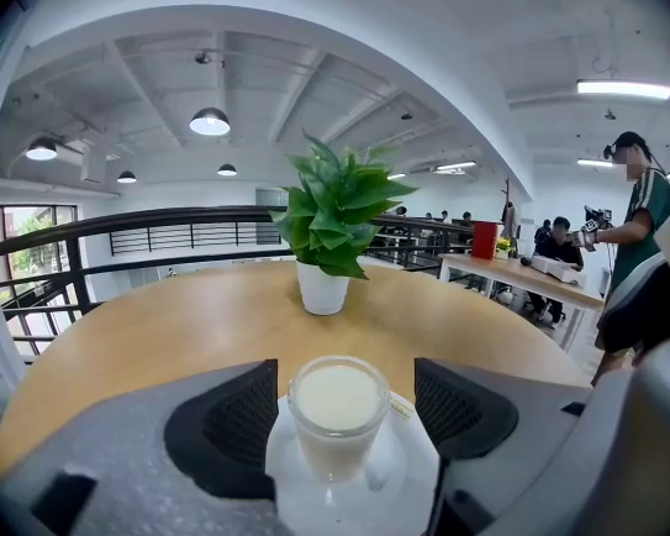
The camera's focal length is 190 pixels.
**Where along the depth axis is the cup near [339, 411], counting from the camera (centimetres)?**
The cup near [339, 411] lies at roughly 8.0 centimetres from the camera.

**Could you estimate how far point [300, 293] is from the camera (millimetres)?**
Measured from the camera, point [300, 293] is 438 millimetres away.

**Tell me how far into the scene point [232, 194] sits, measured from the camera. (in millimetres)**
From where the picture was taken, point [232, 194] is about 5424 millimetres away.

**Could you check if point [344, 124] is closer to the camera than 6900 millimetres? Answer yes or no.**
Yes.

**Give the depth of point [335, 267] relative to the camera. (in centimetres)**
In this image, the depth of point [335, 267] is roughly 27.0 centimetres.

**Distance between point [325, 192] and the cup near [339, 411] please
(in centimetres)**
The actual distance between point [325, 192] and the cup near [339, 411] is close to 19.4 centimetres.

